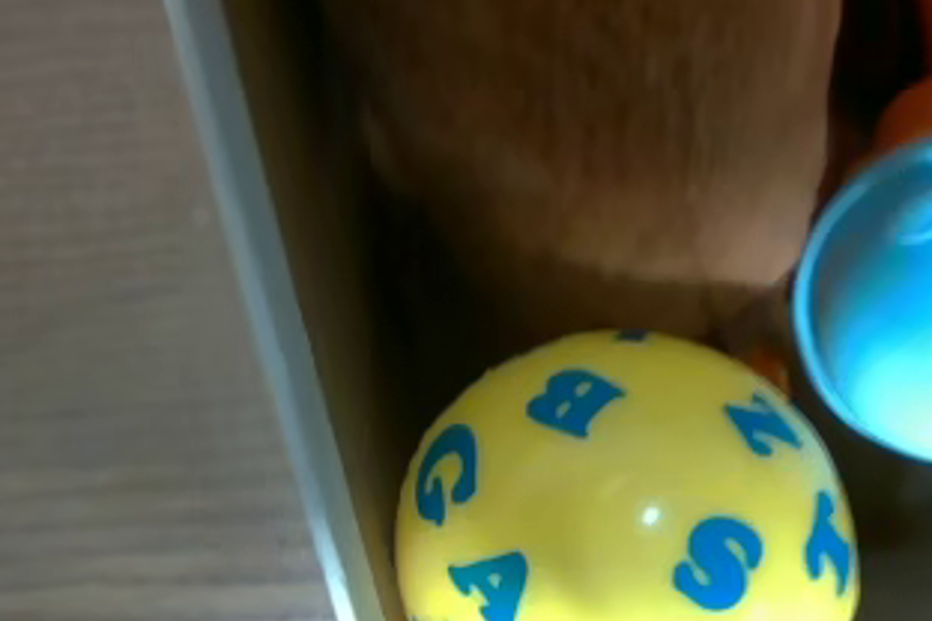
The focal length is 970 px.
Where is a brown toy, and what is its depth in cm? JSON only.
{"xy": [583, 37], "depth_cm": 12.3}
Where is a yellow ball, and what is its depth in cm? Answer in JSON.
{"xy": [631, 568], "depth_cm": 11.1}
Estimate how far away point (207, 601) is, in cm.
22.4
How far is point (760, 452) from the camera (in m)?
0.119
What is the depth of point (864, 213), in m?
0.134
